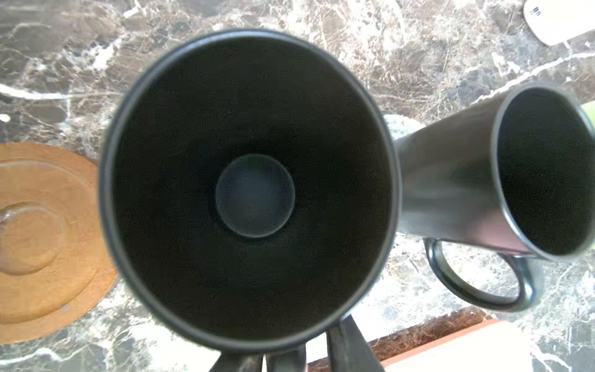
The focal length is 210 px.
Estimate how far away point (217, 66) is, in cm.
6.8
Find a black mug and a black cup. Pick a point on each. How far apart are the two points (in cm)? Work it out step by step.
Black mug: at (534, 161), depth: about 12.9 cm
Black cup: at (251, 197), depth: about 14.9 cm
Difference in the image plane: about 18.1 cm
Depth difference = 14.9 - 12.9 = 2.0 cm
Total distance = sqrt(difference in the image plane^2 + depth difference^2) = sqrt(18.1^2 + 2.0^2) = 18.2 cm
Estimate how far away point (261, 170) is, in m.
0.15
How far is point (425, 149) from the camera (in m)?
0.12
